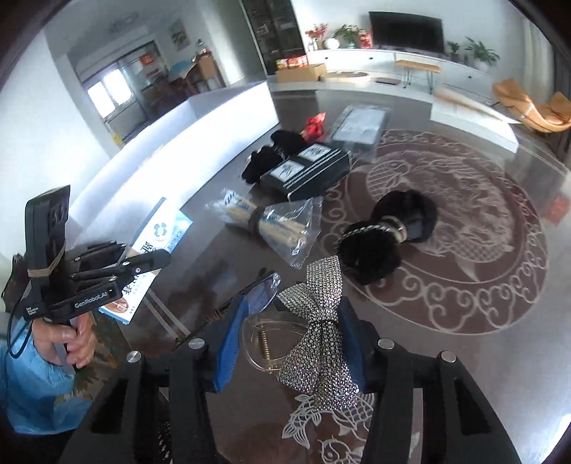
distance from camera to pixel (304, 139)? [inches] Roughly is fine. about 12 inches
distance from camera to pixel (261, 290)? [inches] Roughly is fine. about 8 inches
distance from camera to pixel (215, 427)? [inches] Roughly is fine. about 5 inches
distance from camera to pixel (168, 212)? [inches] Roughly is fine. about 8 inches
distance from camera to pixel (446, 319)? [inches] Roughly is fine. about 6 inches
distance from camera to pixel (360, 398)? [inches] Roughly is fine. about 5 inches
